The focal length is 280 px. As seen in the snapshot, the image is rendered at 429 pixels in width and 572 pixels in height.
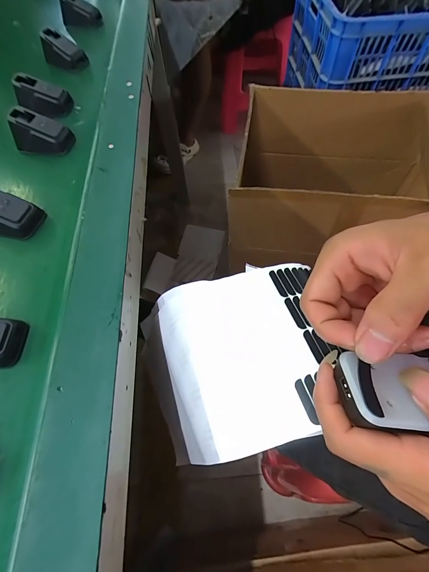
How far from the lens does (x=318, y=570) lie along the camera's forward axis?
0.48m

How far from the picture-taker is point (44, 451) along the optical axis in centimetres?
20.3

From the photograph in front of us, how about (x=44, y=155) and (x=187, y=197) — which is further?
(x=187, y=197)

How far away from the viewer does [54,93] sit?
16.07 inches

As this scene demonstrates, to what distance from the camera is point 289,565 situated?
510mm

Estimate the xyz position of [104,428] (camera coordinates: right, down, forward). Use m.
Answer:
(-0.082, 0.106, 0.207)

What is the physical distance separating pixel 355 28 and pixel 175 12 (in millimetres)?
416

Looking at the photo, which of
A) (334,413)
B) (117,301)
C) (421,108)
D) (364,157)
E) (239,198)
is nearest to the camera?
(334,413)

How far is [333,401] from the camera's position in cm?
15.2

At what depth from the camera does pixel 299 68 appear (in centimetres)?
84.4

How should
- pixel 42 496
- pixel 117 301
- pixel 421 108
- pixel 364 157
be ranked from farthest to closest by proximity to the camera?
pixel 364 157
pixel 421 108
pixel 117 301
pixel 42 496

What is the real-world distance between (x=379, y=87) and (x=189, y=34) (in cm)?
48.9

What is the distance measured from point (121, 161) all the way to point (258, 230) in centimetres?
35.5

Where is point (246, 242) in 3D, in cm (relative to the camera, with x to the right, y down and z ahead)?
(7.6, -10.3, 67.2)

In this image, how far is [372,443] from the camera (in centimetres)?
13.4

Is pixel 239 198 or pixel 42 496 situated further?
pixel 239 198

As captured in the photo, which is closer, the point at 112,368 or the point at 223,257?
the point at 112,368

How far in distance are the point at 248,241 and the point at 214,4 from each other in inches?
22.22

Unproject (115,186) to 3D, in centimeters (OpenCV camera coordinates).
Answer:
(-11.7, -11.7, 33.6)

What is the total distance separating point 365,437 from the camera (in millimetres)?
137

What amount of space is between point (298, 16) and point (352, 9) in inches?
7.23

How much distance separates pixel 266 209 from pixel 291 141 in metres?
0.36

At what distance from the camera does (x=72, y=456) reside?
200 mm
